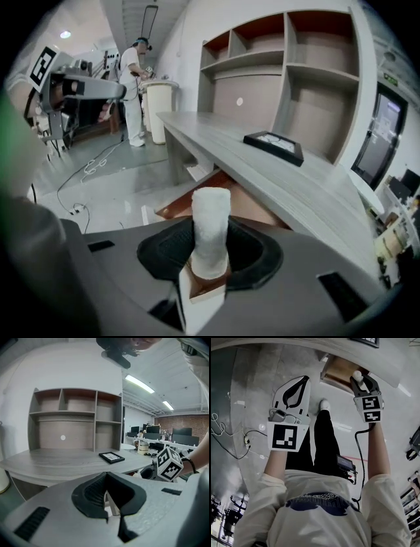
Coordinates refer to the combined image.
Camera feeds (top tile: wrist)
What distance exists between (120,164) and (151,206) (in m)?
0.494

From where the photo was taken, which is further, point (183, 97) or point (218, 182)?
point (183, 97)

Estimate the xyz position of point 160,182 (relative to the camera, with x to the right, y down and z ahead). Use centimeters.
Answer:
(-54.1, 16.5, 96.6)

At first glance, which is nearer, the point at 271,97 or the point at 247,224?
the point at 247,224

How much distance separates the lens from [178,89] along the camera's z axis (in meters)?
1.268

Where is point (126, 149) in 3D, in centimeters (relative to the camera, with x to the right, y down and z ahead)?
(-104.2, -21.1, 98.8)

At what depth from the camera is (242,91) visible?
510 millimetres

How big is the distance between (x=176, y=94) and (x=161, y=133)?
82.3 cm

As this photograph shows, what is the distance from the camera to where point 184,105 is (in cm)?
123.4

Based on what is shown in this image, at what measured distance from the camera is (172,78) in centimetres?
138.9

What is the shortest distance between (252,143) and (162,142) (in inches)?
49.93

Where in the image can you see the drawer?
(252, 204)

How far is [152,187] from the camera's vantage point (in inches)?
36.54

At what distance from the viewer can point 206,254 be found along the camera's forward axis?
86 mm

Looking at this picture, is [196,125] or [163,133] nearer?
[196,125]

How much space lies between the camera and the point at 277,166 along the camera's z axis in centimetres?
13.0

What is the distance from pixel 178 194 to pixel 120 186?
930 mm

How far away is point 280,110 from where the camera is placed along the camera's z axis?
308 millimetres
